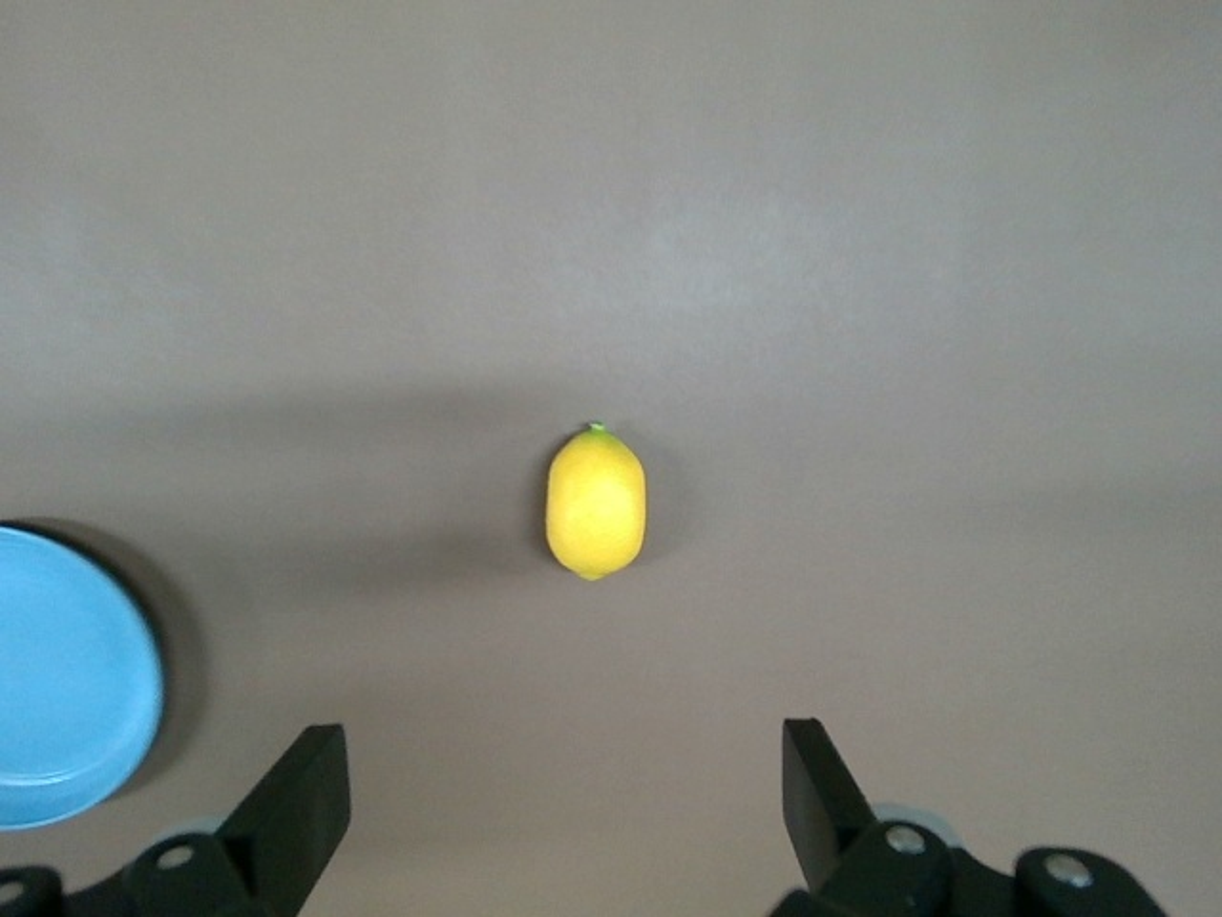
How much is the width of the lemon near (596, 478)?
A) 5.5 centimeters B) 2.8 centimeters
A
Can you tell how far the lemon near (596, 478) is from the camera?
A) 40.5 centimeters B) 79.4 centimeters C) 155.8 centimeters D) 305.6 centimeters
A
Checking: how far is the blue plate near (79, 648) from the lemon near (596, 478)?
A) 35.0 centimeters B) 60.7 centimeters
A
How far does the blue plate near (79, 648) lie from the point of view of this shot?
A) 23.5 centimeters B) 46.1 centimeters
B
